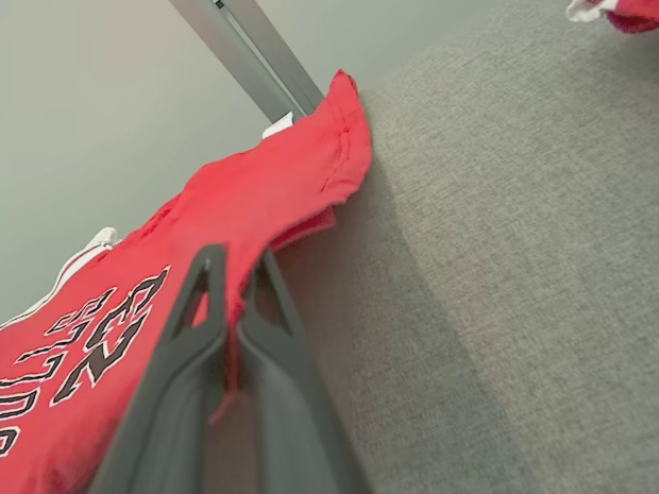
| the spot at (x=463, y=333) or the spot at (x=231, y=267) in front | the spot at (x=231, y=267) |
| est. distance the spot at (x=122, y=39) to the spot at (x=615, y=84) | 52.8cm |
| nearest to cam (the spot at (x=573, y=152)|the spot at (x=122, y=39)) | the spot at (x=573, y=152) |
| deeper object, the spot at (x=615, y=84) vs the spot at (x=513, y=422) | the spot at (x=615, y=84) |
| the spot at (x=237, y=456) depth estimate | 20.9cm |
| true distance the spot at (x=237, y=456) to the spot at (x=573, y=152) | 17.4cm |
